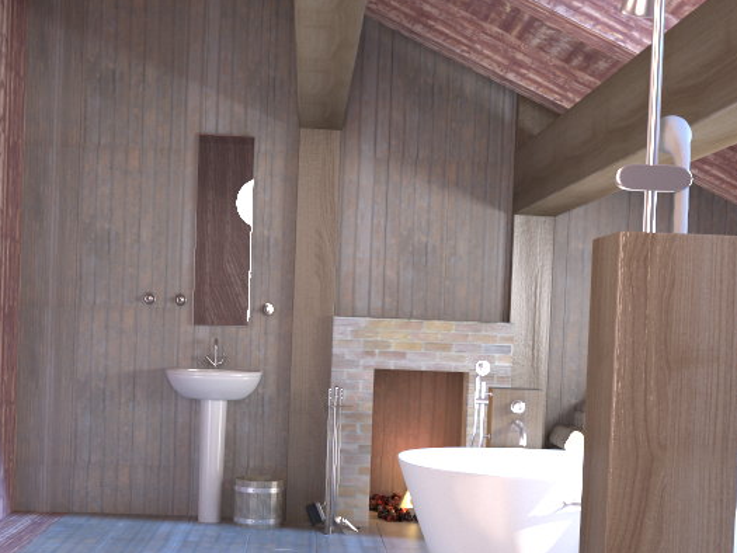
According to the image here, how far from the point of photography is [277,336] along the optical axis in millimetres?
7868

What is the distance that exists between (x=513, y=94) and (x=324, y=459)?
2595 millimetres

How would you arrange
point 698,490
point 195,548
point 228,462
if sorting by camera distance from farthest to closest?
point 228,462
point 195,548
point 698,490

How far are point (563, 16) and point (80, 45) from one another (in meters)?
3.43

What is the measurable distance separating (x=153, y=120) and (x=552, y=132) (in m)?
2.60

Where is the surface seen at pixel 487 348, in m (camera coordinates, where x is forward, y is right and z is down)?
(7.72, 0.74, 0.45)

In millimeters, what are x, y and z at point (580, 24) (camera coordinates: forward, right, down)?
(5752, 960, -1137)

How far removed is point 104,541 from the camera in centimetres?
682

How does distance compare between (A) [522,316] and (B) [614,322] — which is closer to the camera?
(B) [614,322]

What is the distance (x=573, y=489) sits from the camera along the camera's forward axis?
5.19m

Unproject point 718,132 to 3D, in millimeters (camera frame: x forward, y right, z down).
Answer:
(4368, 1208, -495)

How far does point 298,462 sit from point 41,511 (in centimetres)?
166

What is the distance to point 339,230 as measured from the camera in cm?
791

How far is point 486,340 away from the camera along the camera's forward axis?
7.73 m

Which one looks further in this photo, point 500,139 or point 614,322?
point 500,139

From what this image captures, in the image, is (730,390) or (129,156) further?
(129,156)

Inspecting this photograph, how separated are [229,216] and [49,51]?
1517mm

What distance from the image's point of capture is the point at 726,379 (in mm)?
2462

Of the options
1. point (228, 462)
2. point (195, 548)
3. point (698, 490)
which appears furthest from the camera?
point (228, 462)

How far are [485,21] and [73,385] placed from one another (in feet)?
11.0

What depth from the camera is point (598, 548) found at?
2504 mm

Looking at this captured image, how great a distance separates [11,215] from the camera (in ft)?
24.8

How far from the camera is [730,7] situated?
3.94 m
